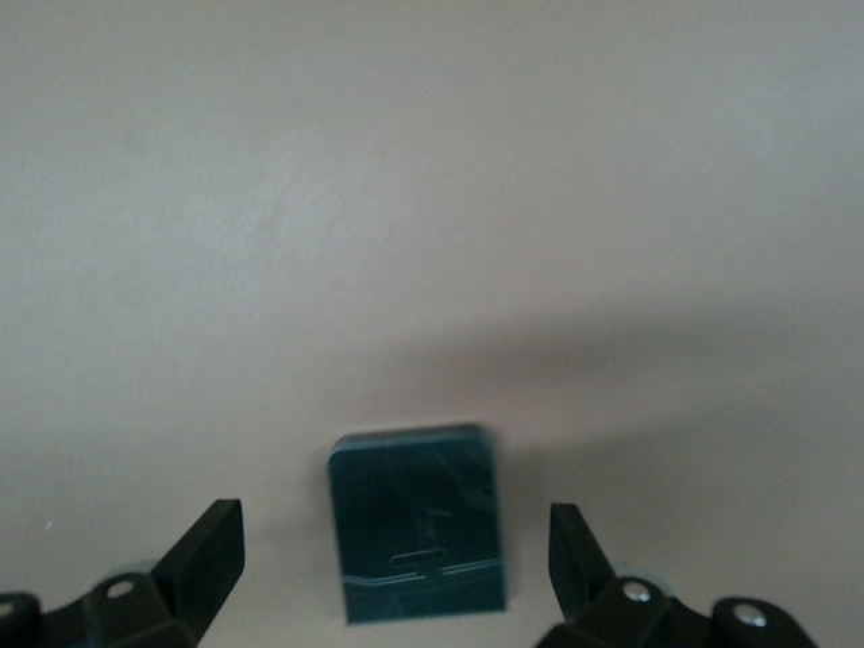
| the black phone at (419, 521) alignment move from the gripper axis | 0 cm right, 3 cm down |
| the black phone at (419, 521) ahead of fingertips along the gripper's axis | 6 cm |
